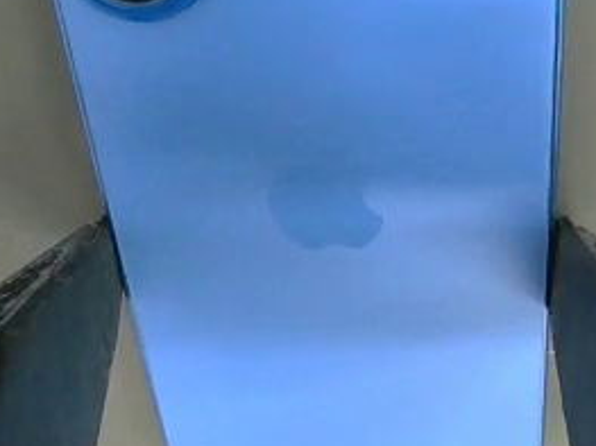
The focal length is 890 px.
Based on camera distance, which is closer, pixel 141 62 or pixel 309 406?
pixel 141 62

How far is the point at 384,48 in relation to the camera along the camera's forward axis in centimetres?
12.3

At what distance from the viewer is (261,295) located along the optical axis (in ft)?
0.491

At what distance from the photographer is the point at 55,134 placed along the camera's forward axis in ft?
0.480

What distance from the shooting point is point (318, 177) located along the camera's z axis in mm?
136

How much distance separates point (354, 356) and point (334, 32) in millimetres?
60

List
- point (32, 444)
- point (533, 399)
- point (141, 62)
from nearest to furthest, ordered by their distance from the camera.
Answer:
point (32, 444) → point (141, 62) → point (533, 399)

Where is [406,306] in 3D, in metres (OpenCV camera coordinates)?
(0.018, 0.014, 0.149)

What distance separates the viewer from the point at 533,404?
0.523 feet

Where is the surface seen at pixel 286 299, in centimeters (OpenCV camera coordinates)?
(-0.2, 1.2, 15.0)

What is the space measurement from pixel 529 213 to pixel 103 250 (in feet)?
0.215

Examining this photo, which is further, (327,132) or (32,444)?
(327,132)

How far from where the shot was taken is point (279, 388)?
0.529 ft

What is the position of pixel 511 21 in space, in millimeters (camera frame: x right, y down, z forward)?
(30, -28, 120)

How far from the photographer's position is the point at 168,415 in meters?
0.167

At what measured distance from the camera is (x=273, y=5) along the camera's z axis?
12.1cm

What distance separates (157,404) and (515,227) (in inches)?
2.85

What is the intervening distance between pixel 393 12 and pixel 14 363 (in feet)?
0.213

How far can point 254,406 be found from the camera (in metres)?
0.164

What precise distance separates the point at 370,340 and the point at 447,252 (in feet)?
0.073

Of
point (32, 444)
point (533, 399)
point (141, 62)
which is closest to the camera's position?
point (32, 444)

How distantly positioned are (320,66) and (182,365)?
62 millimetres

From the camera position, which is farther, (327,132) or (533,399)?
(533,399)
